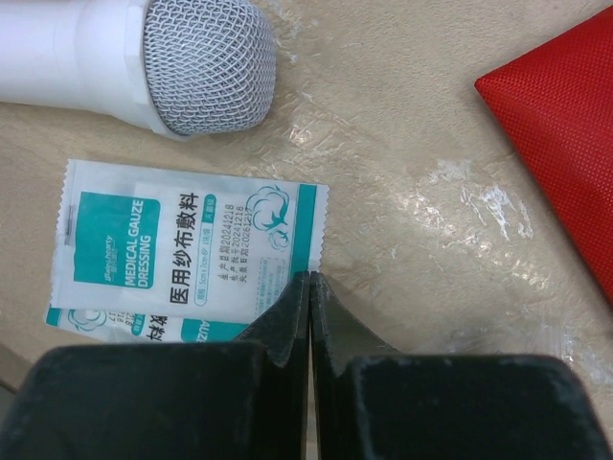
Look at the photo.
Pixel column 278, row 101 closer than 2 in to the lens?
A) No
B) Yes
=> A
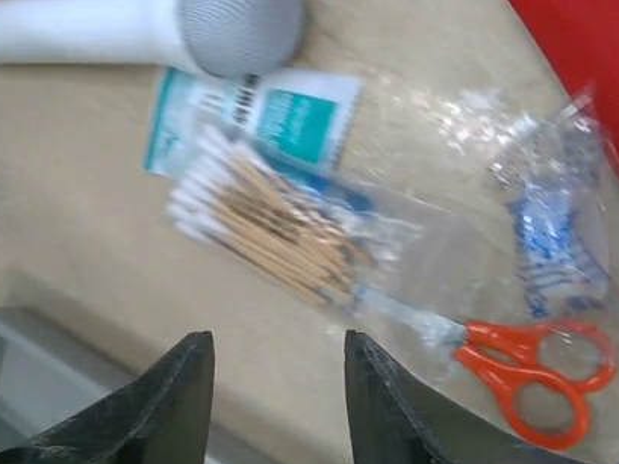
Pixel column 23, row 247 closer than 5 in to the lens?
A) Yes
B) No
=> B
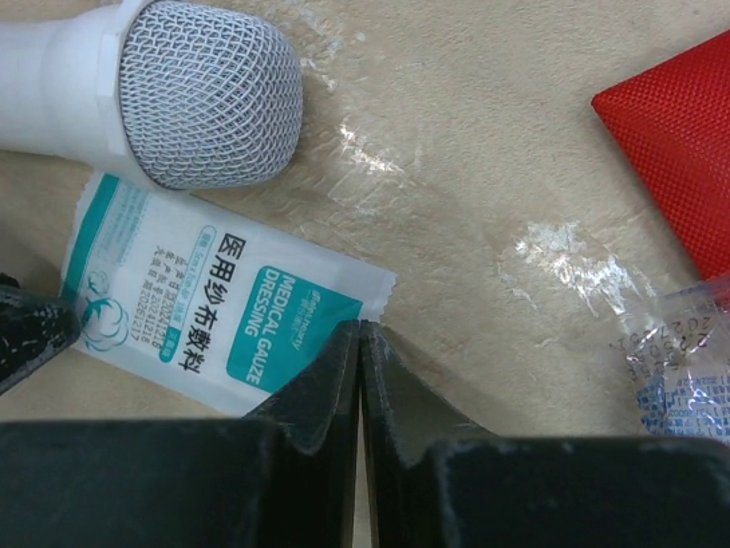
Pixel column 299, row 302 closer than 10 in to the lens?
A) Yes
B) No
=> A
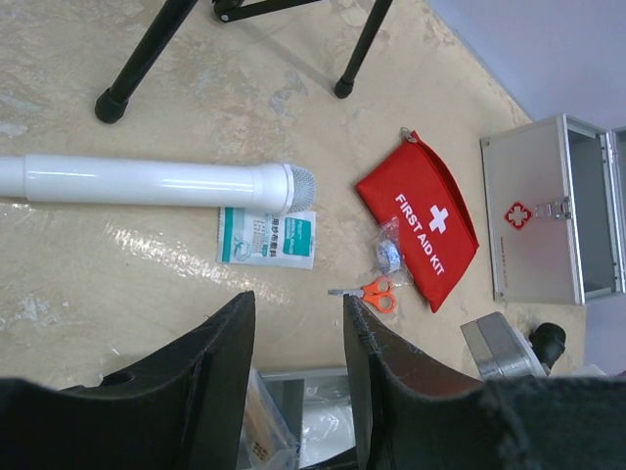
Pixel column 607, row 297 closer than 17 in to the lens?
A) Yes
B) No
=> B
